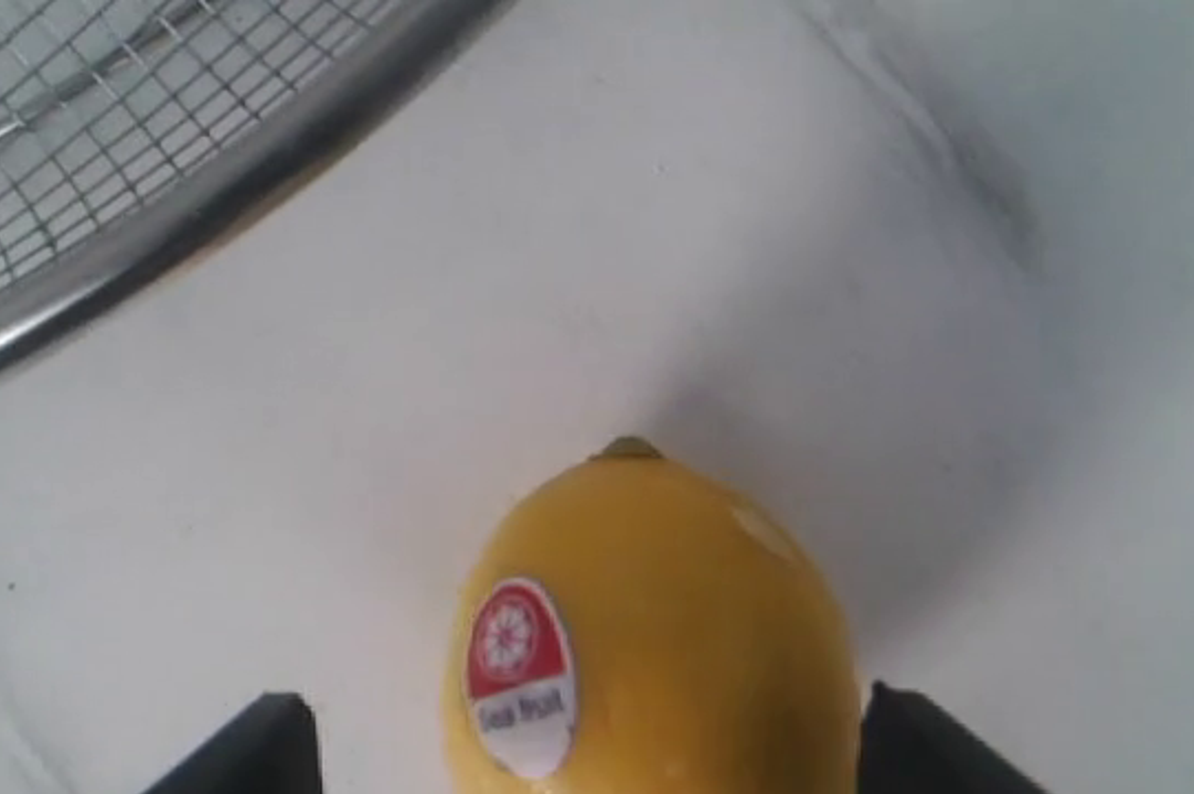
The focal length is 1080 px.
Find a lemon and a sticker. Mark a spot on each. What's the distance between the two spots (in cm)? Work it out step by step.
Lemon: at (652, 700), depth ~ 12.2 cm
Sticker: at (519, 682), depth ~ 12.7 cm
Difference across the image ~ 1.5 cm
Depth difference = 12.7 - 12.2 = 0.5 cm
Total distance = sqrt(difference across the image**2 + depth difference**2) = sqrt(1.5**2 + 0.5**2) = 1.6 cm
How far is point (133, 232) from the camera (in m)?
0.109
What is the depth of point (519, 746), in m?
0.127
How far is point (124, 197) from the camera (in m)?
0.162
